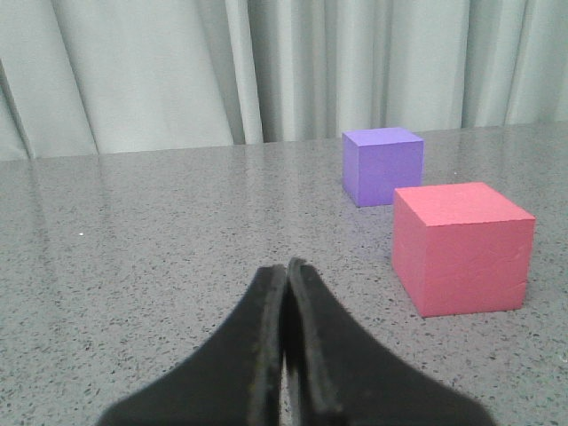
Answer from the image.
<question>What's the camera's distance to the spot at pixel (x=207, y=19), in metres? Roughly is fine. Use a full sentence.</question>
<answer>The estimated depth of the spot at pixel (x=207, y=19) from the camera is 0.61 m.</answer>
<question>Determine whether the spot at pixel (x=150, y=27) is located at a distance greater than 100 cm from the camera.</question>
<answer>No</answer>
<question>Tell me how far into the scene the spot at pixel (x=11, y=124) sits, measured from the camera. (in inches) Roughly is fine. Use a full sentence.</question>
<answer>Seen from the camera, the spot at pixel (x=11, y=124) lies at a depth of 24 in.</answer>
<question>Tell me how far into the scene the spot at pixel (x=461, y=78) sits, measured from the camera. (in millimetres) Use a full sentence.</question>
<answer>The spot at pixel (x=461, y=78) lies at roughly 653 mm from the camera.</answer>
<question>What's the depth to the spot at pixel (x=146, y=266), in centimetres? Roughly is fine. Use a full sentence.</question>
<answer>The camera sees the spot at pixel (x=146, y=266) at a depth of 33 cm.</answer>
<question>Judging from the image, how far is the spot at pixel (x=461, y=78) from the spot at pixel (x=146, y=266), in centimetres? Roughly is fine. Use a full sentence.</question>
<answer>Measured in 3D, the distance from the spot at pixel (x=461, y=78) to the spot at pixel (x=146, y=266) is 54 cm.</answer>
